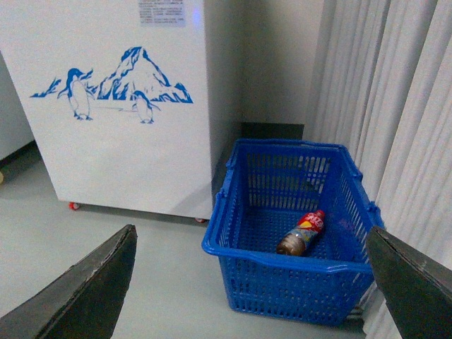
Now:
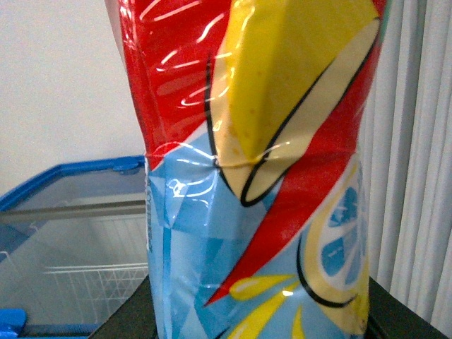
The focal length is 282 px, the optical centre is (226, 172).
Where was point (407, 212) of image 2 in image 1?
out of view
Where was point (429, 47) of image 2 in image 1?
out of view
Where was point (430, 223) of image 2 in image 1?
out of view
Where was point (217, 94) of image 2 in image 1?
out of view
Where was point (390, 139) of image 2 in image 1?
out of view
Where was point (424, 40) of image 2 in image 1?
out of view
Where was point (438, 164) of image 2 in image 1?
out of view
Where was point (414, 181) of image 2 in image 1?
out of view
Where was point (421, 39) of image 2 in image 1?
out of view
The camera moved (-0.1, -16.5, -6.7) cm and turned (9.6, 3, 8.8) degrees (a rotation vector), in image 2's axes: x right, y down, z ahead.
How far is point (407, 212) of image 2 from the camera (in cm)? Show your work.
Same point in image 1: out of view, so can't triangulate
Depth by eye: about 46.0 cm
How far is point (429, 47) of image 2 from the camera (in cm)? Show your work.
Same point in image 1: out of view, so can't triangulate
Depth by eye: about 37.9 cm
